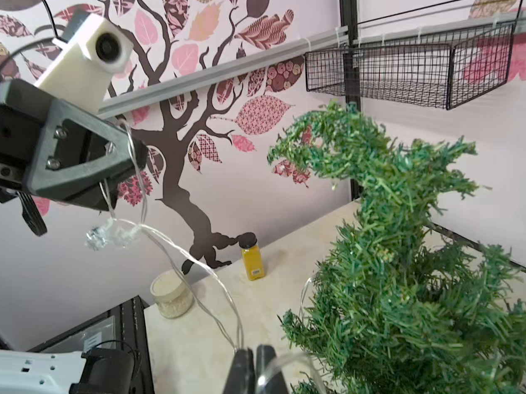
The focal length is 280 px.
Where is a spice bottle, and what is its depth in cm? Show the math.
Location: (247, 241)
Opposite edges: (246, 233), (256, 278)
Apparent span = sqrt((256 - 246)**2 + (278 - 233)**2) = 46 px
Actual span ~ 11.2 cm
Depth = focal length * actual span / apparent span = 280 * 11.2 / 46 = 68.2 cm
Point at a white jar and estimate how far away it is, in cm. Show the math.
Location: (170, 292)
Opposite edges: (161, 273), (181, 314)
Apparent span = sqrt((181 - 161)**2 + (314 - 273)**2) = 46 px
Actual span ~ 10.0 cm
Depth = focal length * actual span / apparent span = 280 * 10.0 / 46 = 60.9 cm
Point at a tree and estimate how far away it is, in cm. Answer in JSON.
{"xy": [420, 340], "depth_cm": 19.1}
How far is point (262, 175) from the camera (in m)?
0.789
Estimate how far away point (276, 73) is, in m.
0.710
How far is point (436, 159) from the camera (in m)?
0.180
